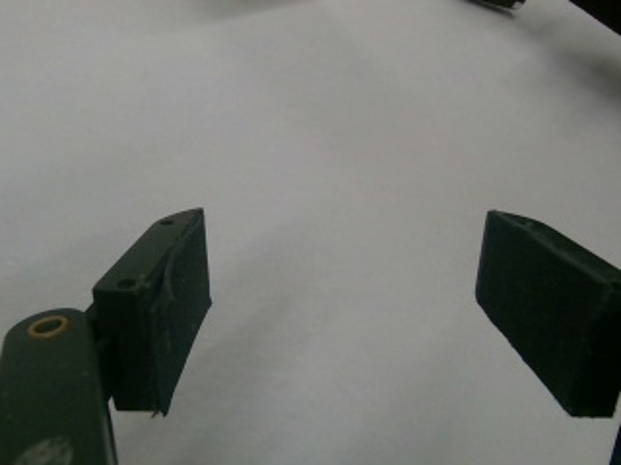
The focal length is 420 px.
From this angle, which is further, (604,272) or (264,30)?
(264,30)

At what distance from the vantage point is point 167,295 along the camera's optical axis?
0.077m

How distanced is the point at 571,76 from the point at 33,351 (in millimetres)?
428

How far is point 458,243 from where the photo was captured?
0.695ft

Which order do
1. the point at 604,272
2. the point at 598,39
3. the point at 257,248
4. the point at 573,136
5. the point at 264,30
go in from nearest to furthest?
the point at 604,272 < the point at 257,248 < the point at 264,30 < the point at 573,136 < the point at 598,39

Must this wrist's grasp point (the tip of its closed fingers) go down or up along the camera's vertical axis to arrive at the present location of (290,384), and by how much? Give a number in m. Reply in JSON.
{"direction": "down", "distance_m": 0.046}

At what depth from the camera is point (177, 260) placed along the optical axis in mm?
82

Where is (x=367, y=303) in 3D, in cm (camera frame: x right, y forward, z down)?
(2.3, 17.4, 2.9)

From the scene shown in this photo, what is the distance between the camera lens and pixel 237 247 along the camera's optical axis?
16.8 centimetres

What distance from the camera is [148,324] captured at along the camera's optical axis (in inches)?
2.72

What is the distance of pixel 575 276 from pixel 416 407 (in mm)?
98

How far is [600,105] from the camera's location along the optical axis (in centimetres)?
35.1

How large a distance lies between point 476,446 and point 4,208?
0.628 feet

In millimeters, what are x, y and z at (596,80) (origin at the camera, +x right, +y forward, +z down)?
(253, 376, -135)

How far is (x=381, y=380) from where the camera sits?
158 millimetres

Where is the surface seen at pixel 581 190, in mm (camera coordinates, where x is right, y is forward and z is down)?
(175, 274, -27)

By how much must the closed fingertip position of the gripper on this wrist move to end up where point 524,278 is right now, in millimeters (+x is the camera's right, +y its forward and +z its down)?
(38, -23, 3)

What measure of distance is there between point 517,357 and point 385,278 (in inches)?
2.66

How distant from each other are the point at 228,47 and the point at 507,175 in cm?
18.1

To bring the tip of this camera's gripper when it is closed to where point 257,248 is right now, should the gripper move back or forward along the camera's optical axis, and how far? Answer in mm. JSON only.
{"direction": "forward", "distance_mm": 58}

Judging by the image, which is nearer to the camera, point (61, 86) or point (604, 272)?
point (604, 272)

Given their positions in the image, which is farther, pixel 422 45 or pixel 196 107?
pixel 422 45

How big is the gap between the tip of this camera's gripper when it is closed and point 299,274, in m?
0.060

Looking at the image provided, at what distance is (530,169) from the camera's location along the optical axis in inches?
10.60

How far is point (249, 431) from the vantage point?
5.22 inches

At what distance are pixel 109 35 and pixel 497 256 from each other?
0.211 metres

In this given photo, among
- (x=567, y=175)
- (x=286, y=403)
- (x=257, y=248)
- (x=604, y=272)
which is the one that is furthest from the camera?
(x=567, y=175)
